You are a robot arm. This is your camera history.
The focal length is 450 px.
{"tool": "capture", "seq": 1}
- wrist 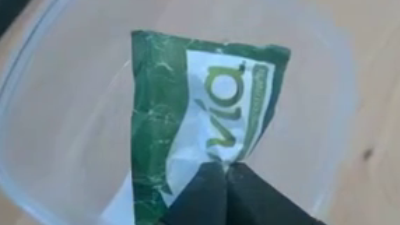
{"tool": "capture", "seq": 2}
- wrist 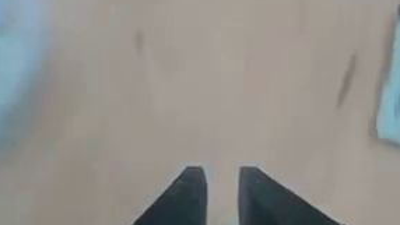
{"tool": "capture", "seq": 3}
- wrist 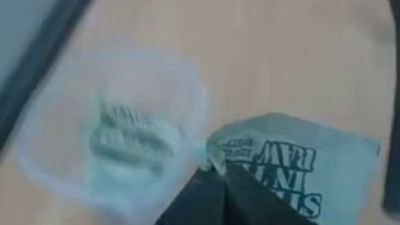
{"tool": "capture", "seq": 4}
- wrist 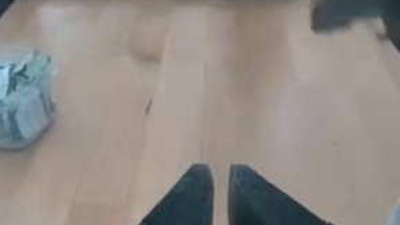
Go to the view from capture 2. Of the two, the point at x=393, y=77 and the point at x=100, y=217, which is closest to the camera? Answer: point at x=100, y=217
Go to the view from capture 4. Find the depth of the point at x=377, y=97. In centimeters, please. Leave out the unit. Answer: 44.2
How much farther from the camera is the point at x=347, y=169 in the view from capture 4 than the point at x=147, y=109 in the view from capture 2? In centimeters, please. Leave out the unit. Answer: 17.8
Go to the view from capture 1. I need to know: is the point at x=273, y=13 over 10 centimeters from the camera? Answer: yes
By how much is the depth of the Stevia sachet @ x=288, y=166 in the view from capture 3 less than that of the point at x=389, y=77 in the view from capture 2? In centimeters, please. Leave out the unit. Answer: 7.9
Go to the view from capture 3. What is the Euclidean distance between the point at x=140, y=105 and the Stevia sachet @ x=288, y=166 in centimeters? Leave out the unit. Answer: 18.9
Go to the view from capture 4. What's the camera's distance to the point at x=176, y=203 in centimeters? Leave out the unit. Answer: 8.4
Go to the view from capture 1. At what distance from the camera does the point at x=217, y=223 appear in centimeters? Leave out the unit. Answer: 7.8
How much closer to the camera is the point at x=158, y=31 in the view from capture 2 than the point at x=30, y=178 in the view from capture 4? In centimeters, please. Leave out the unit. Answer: 16.2
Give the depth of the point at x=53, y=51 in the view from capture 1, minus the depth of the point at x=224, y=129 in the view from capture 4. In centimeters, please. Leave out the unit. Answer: -22.8
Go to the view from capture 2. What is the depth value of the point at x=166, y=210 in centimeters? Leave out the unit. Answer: 8.0
